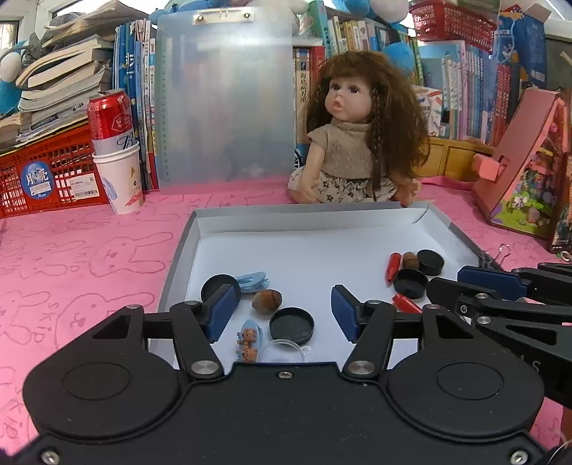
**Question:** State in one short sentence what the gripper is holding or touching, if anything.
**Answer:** The gripper does not appear to be holding anything.

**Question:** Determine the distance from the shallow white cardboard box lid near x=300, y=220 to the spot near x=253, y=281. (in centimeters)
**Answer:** 11.3

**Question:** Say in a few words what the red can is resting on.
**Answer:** An upside-down white paper cup

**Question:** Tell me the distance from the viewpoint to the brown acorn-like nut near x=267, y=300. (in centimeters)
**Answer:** 20.3

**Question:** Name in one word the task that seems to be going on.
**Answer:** Sorting

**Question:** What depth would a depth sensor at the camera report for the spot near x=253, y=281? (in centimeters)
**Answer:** 22.2

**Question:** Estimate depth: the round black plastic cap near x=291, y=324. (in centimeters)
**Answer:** 19.6

